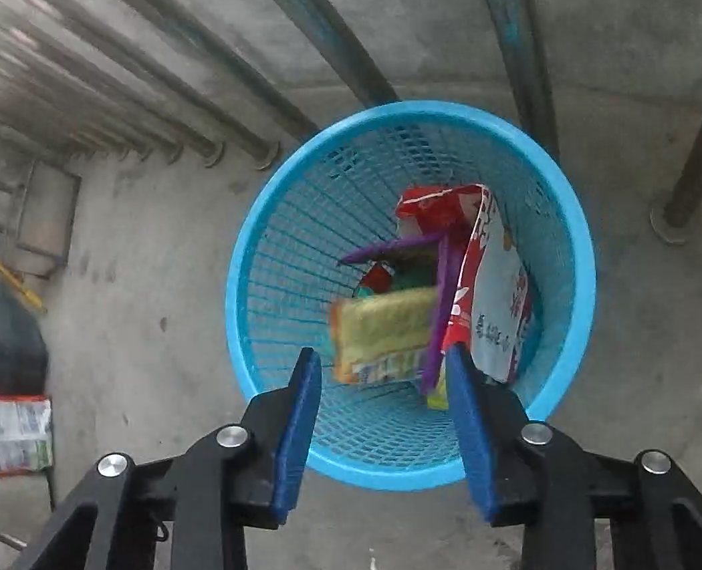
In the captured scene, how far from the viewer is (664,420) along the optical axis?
30.9 cm

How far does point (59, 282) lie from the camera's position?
102.7cm

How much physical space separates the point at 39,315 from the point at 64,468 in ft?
1.705

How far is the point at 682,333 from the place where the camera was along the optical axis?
0.318 metres

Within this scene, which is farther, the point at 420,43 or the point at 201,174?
the point at 201,174

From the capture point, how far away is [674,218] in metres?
0.315

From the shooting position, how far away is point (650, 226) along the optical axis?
35.4 cm

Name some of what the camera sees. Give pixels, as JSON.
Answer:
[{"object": "yellow packet", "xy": [384, 331]}, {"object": "flattened carton", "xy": [9, 431]}]

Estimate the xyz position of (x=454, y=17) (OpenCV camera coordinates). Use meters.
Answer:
(0.103, -0.274, 0.349)

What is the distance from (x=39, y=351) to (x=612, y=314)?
1325 millimetres

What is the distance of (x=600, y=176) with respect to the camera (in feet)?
1.283

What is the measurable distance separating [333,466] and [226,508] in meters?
0.205

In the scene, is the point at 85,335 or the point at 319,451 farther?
the point at 85,335

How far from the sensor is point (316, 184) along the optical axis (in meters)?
0.319

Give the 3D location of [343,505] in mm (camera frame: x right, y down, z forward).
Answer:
(-14, 274, 459)

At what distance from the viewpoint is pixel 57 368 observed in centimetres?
93.9

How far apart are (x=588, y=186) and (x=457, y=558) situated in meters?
0.446

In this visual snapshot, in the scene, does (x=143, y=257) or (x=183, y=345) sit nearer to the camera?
(x=183, y=345)
